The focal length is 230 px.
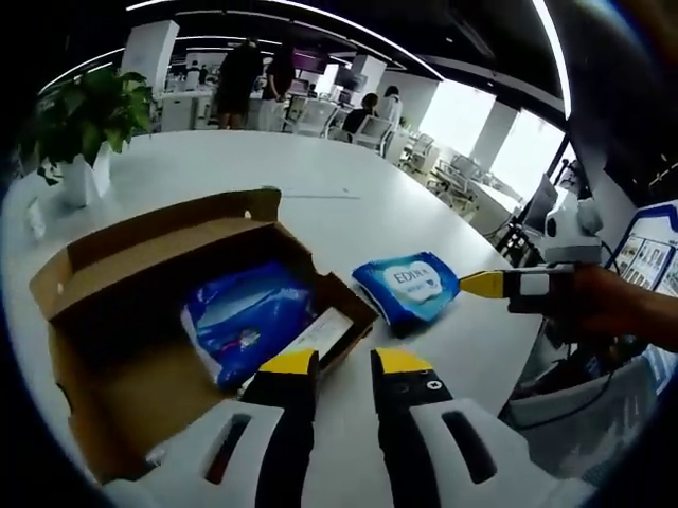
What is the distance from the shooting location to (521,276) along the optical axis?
16.2cm

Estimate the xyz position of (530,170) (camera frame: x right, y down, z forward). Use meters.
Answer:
(3.777, -1.685, 3.237)

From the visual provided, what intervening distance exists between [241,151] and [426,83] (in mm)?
6096

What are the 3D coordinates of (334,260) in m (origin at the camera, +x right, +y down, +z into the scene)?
(-0.021, 0.014, 0.363)

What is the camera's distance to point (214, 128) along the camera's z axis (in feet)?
6.988

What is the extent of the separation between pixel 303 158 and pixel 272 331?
0.641 meters

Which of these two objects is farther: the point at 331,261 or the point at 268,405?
the point at 331,261

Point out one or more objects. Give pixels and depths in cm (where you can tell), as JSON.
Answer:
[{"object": "shoe box", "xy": [158, 316]}, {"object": "white card", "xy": [322, 336], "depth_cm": 18.4}, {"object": "blue soft pack", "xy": [250, 316], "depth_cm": 17.8}, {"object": "potted plant", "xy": [90, 121]}, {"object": "white table", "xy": [351, 202], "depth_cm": 54.4}]

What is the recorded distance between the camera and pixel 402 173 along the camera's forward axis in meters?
0.965

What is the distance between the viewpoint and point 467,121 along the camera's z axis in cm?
394.8

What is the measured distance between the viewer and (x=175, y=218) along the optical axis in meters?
0.261

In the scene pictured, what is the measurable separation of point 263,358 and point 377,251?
0.297 m

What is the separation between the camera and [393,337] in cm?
28.2

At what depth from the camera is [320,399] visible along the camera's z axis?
192mm

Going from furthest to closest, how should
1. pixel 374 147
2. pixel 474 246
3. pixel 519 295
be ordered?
pixel 374 147 → pixel 474 246 → pixel 519 295

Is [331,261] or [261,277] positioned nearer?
[261,277]

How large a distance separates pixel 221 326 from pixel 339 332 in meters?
0.104

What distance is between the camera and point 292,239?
8.94 inches
